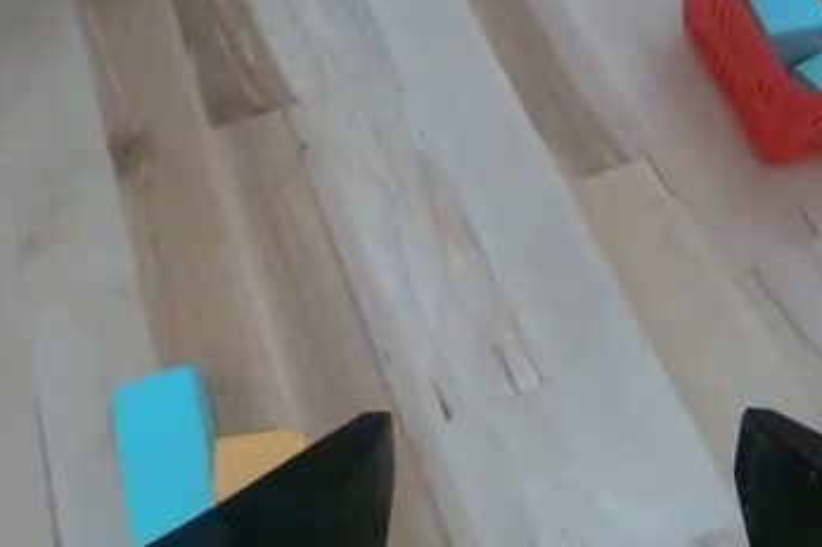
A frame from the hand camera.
If this shot were displayed mirrored, like a selfie preview, is the light-blue cube located at (787, 3) on the right or left of the orange block located at (252, 453)?
Left.
Would moving the gripper rightward in the image take it from the orange block located at (252, 453) toward the light-blue cube located at (787, 3)?
Yes.
